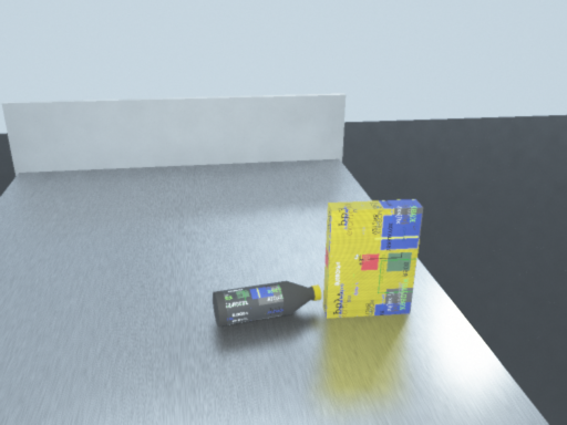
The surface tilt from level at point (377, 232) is 90°.
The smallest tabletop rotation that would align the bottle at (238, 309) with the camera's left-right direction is 17°.
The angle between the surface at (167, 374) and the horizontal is 0°.
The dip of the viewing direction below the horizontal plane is 24°.
